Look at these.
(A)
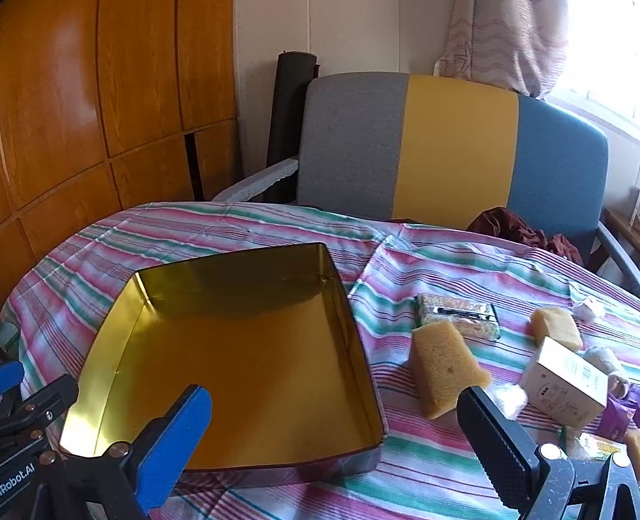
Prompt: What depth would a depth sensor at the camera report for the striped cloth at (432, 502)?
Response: 6.0 inches

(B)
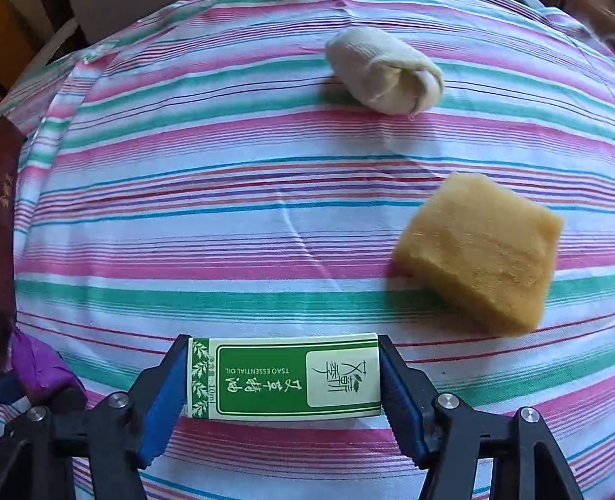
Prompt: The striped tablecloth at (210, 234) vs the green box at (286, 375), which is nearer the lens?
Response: the green box

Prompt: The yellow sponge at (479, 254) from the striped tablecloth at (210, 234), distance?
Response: 5.1 inches

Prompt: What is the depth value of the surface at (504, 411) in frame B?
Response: 4.2 inches

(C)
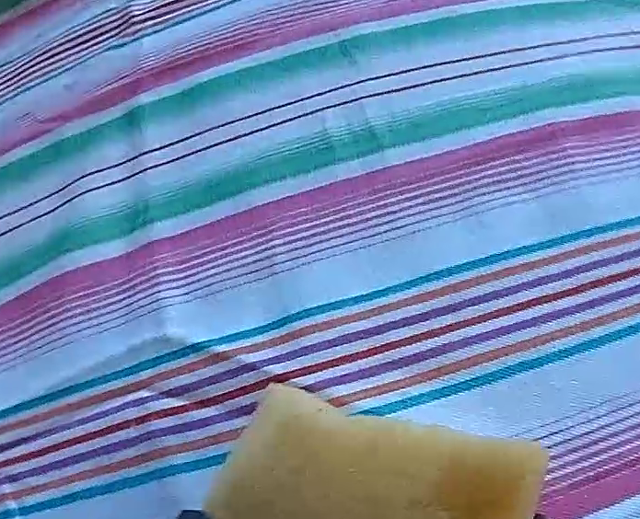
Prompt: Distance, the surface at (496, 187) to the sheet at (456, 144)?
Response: 0.8 inches

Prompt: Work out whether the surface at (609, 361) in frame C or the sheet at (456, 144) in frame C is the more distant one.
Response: the sheet at (456, 144) in frame C

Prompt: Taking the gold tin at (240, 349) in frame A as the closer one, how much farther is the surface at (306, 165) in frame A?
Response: 30.4 inches

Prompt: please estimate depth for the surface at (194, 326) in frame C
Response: 6.0 inches

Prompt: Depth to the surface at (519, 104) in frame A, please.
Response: 27.6 inches

